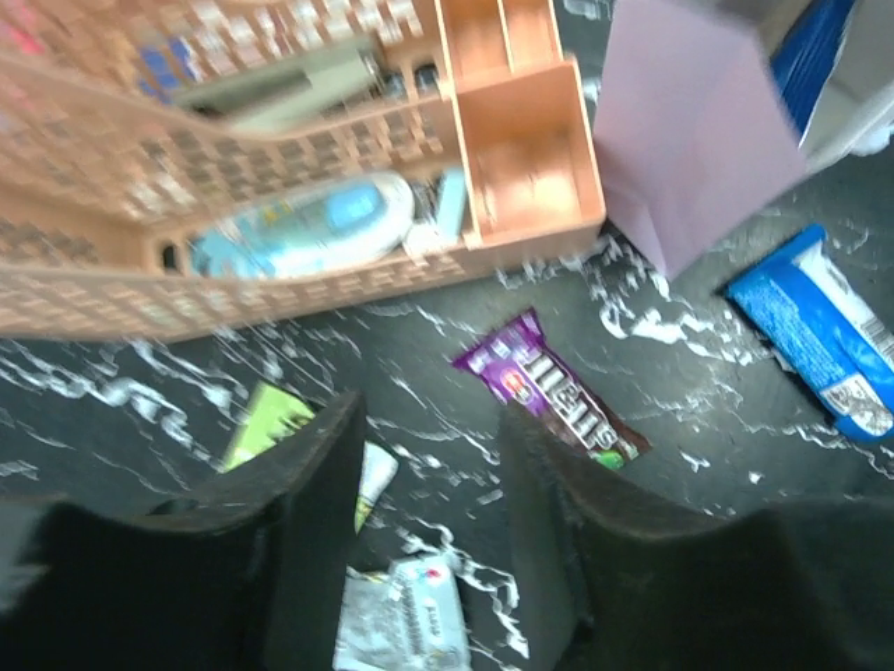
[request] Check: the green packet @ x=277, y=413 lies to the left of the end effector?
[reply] Yes
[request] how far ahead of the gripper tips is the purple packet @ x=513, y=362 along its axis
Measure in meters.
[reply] 0.121 m
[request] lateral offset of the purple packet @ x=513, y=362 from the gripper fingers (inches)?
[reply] 1.9 in to the right
